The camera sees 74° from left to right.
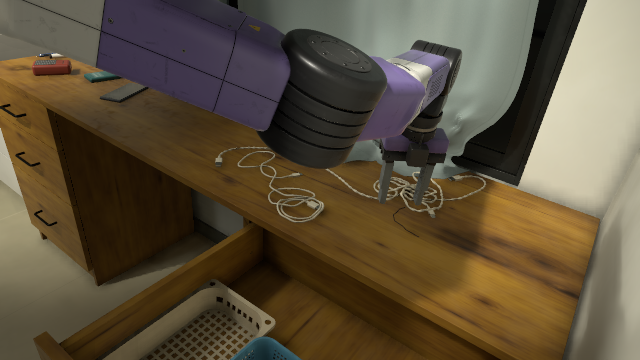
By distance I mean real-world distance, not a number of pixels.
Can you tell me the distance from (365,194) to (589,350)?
531 mm

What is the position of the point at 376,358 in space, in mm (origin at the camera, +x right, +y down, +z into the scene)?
(99, 314, 752)

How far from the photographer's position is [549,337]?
2.100 ft

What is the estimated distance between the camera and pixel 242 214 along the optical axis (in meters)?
0.865

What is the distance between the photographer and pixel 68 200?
1.435 meters

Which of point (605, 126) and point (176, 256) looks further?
point (176, 256)

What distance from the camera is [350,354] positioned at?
0.755 m

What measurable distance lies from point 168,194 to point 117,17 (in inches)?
60.08

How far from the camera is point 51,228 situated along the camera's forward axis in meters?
1.658

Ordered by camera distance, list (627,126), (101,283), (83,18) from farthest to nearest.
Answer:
(101,283) > (627,126) > (83,18)

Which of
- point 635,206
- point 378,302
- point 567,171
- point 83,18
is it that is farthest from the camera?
point 567,171

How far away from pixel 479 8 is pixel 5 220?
83.40 inches

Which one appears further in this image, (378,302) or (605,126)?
(605,126)

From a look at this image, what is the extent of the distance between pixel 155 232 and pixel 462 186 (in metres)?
1.299

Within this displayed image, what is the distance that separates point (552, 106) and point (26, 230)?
2.078 metres

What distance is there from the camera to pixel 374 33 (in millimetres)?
1025

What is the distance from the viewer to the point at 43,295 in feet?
5.214

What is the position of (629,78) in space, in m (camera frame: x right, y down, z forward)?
(0.591, -0.194, 0.817)

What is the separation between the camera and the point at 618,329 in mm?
396

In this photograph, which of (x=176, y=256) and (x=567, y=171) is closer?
(x=567, y=171)

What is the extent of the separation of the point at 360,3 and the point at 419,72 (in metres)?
0.648

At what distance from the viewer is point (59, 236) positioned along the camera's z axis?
5.368 ft

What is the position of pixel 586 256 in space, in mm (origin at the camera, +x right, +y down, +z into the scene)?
(509, 146, 817)
